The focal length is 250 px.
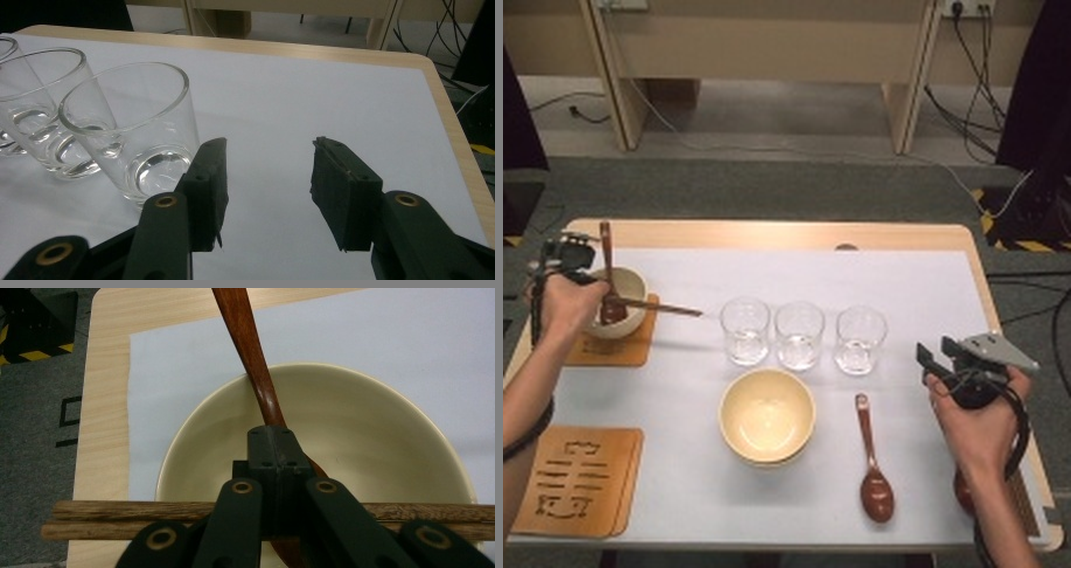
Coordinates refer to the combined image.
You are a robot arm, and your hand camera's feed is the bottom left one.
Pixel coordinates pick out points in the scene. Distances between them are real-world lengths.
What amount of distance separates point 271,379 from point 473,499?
8.2cm

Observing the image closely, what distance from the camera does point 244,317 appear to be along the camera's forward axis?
0.362 ft

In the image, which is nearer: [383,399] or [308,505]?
[308,505]

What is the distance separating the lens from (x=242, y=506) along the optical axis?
6.3 centimetres

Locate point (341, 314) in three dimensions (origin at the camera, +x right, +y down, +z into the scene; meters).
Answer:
(0.081, -0.098, 0.215)

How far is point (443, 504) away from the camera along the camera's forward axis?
0.078 metres

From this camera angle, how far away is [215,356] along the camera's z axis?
0.689 feet

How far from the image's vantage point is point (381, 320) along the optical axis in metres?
0.209

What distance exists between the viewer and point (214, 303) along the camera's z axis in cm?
25.6

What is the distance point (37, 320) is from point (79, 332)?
6.47 inches

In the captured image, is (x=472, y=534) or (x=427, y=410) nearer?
(x=472, y=534)

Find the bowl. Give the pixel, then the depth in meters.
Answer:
[375,421], 0.126 meters

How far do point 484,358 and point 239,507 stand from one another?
0.759 ft

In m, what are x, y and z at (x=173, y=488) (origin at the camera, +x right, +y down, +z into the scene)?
(-0.032, 0.026, 0.110)

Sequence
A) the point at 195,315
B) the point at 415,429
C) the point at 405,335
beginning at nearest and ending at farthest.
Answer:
the point at 415,429 → the point at 405,335 → the point at 195,315

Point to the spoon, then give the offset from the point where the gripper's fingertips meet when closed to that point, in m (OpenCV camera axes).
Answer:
[246, 341], offset (-0.010, -0.046, -0.002)

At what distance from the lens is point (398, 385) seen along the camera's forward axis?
0.187 m

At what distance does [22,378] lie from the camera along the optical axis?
103.7 cm

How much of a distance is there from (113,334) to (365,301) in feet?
0.786
